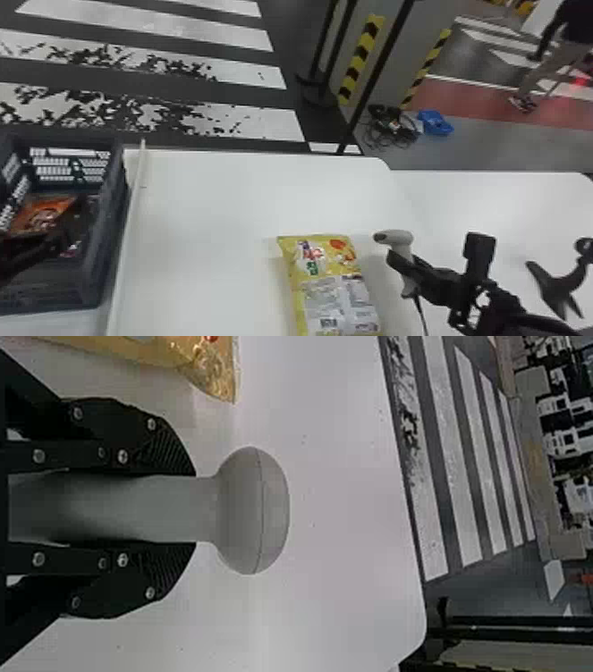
Of the two, the spot at (445, 554) and the yellow bag located at (211, 368), which is closest to the camera?
Answer: The yellow bag located at (211, 368).
From the camera, how far is the spot at (543, 524)?
Answer: 547 centimeters.
Tell me which of the spot at (414, 398) and the spot at (471, 480) is more distant from the lens.
Answer: The spot at (471, 480).
Relative to the camera, is the spot at (505, 518) farther off than the spot at (51, 341)? Answer yes or no.
Answer: Yes.
Find the distance between the spot at (585, 444) and the camera.
Answer: 763 centimeters.
Could you tell me how far apart the yellow bag located at (211, 368) and the spot at (543, 524) really are?
Answer: 656 centimeters.
Roughly how far is the spot at (505, 518) from the spot at (51, 341) in the actual scene?
Answer: 465 centimeters.
